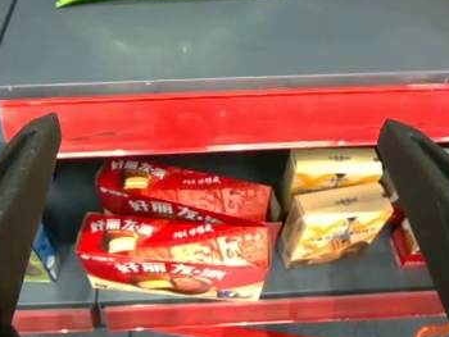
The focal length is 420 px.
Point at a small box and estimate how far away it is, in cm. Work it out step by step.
Position in the image: (178, 258)
Edge pixels: (77, 250), (268, 264)
Apparent span = sqrt((268 - 77)^2 + (264 - 250)^2) = 192 px
True span ≈ 23.4 cm
Depth = focal length * true span / apparent span = 420 * 23.4 / 192 = 51.2 cm
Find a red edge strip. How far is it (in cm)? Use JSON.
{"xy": [384, 306], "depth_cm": 60.7}
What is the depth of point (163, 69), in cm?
28.1
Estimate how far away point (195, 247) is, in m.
0.500
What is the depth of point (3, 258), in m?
0.080
